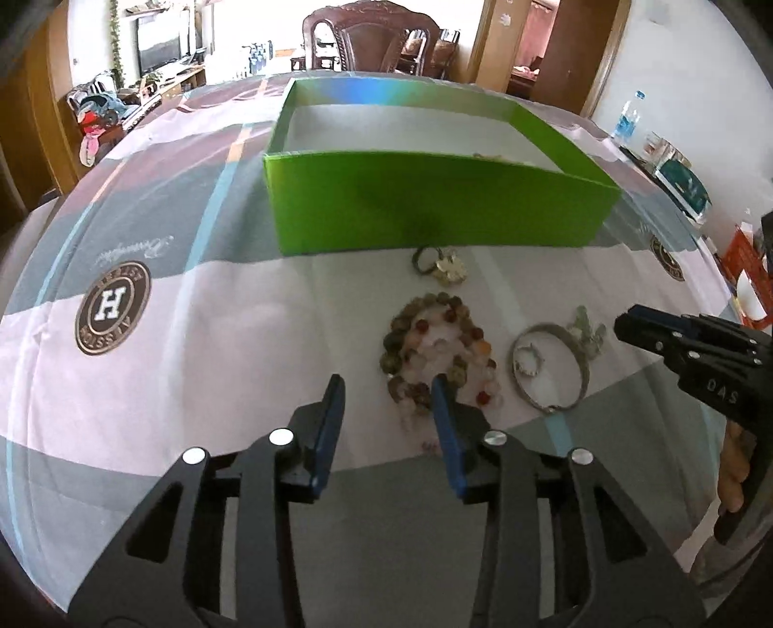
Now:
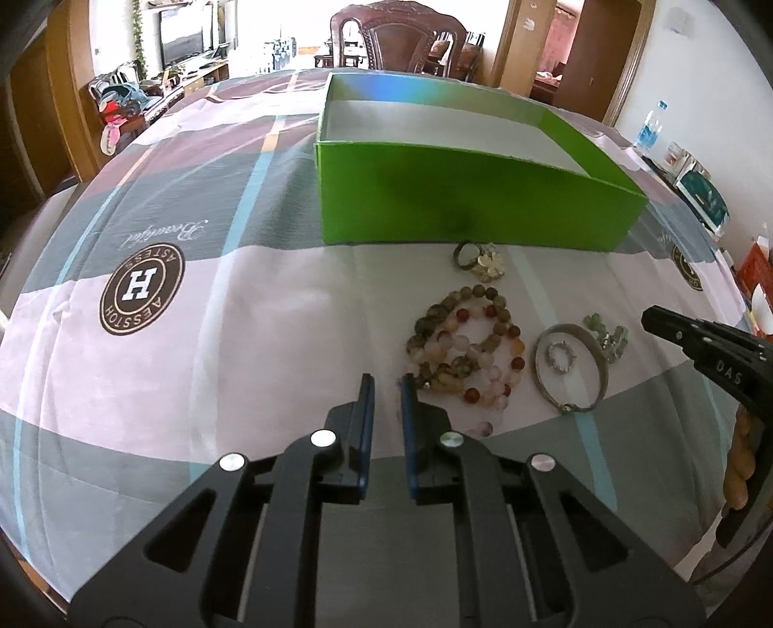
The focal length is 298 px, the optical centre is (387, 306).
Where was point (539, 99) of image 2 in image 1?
[516, 93]
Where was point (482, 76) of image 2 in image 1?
[458, 72]
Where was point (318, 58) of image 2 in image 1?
[294, 61]
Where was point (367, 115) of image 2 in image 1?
[331, 120]
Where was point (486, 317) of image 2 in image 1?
[447, 322]
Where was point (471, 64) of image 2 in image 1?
[447, 61]
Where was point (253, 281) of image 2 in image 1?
[214, 297]
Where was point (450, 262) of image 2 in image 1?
[410, 268]
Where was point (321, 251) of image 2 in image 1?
[278, 263]
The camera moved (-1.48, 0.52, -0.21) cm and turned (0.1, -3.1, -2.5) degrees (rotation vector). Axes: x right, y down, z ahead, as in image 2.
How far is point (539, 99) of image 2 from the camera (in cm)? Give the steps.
Same point in image 1: (516, 93)
Lens distortion: too large to triangulate
Depth by eye ≈ 291.5 cm
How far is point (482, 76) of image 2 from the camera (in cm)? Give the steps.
Same point in image 1: (458, 72)
Lens distortion: too large to triangulate
Depth by eye ≈ 174.9 cm
